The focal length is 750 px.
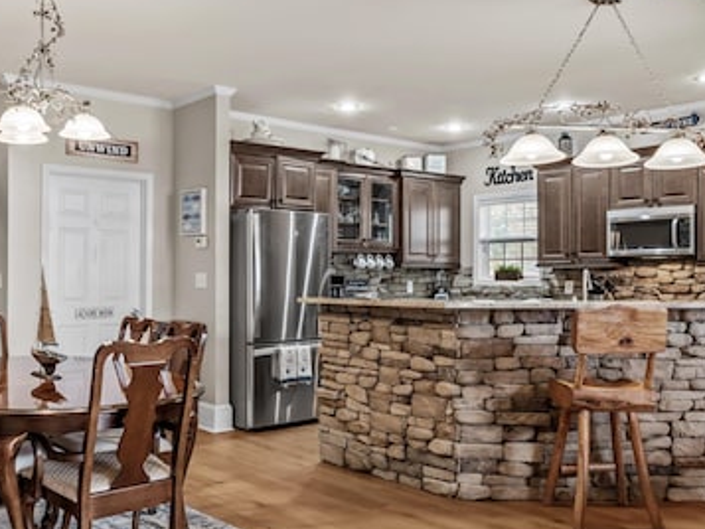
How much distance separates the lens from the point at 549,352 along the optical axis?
4027 mm

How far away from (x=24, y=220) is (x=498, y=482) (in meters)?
3.82

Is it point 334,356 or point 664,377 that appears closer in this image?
point 664,377

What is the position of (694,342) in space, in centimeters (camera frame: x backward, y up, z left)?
(-404, -42, -181)

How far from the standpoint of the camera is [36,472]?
2682mm

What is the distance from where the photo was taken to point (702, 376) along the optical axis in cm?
402

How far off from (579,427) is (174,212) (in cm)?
385

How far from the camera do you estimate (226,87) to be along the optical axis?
568 centimetres

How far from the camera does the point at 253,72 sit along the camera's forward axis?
5.30 m

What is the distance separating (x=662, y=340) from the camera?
3.46 m

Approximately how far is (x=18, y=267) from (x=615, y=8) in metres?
4.28

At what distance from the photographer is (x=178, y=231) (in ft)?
20.0

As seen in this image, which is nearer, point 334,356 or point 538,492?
point 538,492

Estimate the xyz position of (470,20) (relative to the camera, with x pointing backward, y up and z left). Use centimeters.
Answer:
(-432, 137, -66)

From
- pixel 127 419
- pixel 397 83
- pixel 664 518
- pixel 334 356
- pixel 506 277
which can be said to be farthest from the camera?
pixel 506 277

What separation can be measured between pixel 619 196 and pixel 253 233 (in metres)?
3.15

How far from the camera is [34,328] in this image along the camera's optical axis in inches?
214

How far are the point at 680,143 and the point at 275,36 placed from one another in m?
2.39

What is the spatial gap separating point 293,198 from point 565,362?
309 centimetres

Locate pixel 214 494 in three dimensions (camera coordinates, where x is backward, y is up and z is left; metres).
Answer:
(-3.98, -1.26, 0.75)

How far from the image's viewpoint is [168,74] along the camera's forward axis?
5.30 meters

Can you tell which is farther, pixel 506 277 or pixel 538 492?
pixel 506 277

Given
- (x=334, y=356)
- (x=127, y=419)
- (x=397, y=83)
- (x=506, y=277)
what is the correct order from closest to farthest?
(x=127, y=419), (x=334, y=356), (x=397, y=83), (x=506, y=277)
